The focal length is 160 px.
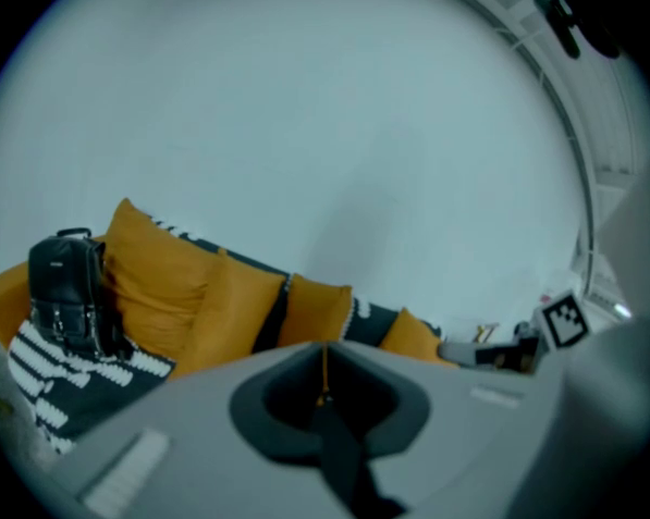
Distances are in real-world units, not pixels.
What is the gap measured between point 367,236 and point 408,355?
412mm

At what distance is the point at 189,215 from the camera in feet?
1.499

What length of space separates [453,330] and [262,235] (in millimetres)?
1020

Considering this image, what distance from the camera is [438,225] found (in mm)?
538

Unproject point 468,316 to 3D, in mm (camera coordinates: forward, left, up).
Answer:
(695, -779, -304)

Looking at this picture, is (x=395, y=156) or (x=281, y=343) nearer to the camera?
(x=281, y=343)

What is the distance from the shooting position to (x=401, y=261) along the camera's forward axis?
0.567 m

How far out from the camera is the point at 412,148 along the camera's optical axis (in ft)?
1.487

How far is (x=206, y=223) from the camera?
474 millimetres

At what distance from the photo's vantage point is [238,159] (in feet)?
1.400

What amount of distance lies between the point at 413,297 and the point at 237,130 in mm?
873

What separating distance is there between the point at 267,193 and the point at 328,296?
35.8 cm

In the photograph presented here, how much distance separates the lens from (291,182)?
46.5 centimetres

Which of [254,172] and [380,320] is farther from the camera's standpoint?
[380,320]

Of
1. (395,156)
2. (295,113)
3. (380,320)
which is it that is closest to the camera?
(295,113)

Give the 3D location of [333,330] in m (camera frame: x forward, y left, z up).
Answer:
(0.418, -0.024, -0.190)

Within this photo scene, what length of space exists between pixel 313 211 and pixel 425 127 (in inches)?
19.76

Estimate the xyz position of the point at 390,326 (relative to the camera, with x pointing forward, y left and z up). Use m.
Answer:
(0.567, -0.246, -0.254)

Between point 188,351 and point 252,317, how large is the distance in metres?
0.172

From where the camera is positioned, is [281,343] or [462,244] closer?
[281,343]

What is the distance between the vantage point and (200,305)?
1.114ft

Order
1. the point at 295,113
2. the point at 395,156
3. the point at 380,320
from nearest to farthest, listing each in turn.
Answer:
the point at 295,113 < the point at 395,156 < the point at 380,320

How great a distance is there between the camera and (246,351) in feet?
1.132
